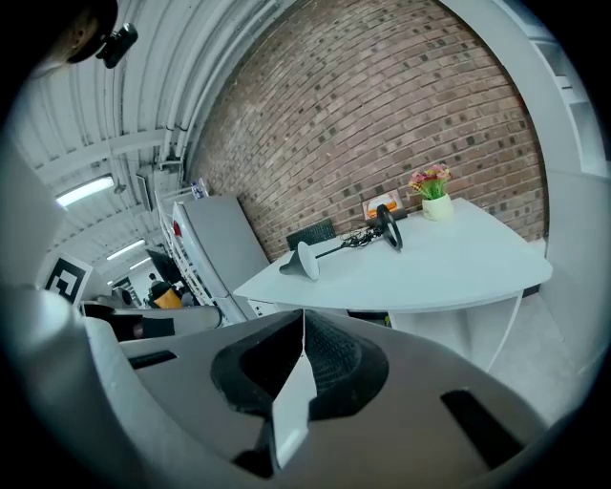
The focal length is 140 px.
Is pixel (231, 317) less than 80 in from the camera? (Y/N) Y
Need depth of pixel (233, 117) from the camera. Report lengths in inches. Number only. 37.6
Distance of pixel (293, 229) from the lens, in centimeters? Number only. 111.9
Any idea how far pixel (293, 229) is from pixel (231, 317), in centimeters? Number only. 102.4
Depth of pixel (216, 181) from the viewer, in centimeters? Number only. 144.8
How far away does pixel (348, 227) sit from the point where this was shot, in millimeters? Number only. 869
